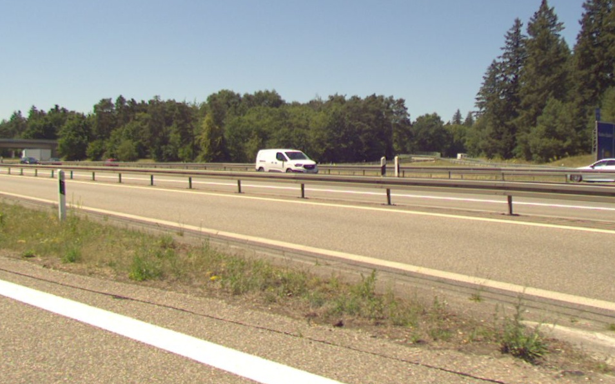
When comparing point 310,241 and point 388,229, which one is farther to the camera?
point 388,229

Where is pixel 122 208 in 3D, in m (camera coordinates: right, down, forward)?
(-5.10, 0.43, 17.82)

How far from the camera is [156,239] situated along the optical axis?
406 inches

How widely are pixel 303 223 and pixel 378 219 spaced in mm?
1782

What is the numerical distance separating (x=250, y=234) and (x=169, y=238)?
54.6 inches

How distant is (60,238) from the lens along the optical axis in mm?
10131

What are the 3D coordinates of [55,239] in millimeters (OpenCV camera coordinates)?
(-3856, 700, 9965)

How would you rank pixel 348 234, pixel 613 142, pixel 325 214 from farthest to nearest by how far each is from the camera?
pixel 613 142 > pixel 325 214 > pixel 348 234

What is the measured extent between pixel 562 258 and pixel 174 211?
35.5 ft

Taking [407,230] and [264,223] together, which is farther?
[264,223]

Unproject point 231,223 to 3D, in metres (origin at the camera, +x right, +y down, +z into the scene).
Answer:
(-1.58, 0.63, 13.45)

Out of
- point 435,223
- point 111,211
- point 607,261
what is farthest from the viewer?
point 111,211

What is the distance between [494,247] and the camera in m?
9.76

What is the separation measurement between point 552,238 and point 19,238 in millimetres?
8537

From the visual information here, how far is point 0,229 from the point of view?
34.6ft

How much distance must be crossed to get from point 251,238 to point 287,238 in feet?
2.02

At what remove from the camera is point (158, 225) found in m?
13.3

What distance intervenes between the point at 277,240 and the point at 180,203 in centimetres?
946

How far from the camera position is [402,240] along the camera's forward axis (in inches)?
411

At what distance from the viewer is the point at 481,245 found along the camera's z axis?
9860 millimetres

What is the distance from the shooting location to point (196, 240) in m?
11.0

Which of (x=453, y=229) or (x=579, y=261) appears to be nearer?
(x=579, y=261)

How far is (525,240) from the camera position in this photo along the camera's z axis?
10.4 m
